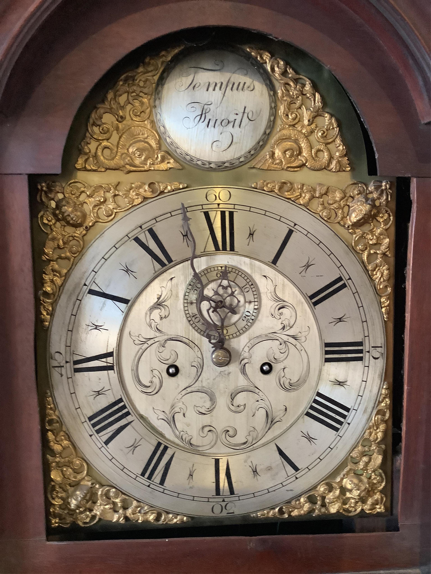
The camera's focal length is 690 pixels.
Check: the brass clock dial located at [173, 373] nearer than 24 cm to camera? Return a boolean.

false

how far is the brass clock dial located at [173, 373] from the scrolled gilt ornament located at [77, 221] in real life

About 14.9 cm, straight-line.

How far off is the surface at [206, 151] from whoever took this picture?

Looks like 57.8 cm.

